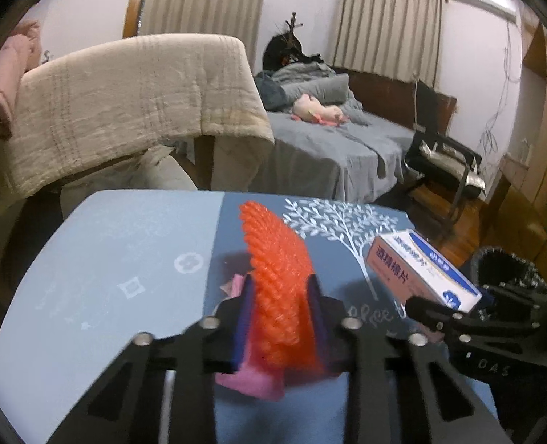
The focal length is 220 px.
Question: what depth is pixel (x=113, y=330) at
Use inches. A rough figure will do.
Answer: Roughly 6 in

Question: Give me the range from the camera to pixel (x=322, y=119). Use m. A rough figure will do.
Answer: Roughly 1.08 m

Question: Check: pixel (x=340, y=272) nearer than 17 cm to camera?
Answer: No

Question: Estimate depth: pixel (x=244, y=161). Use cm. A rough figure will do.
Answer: Roughly 59 cm

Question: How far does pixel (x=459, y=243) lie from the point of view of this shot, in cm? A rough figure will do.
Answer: Roughly 120 cm

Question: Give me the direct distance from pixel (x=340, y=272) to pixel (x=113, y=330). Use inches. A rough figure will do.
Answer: Roughly 9 in

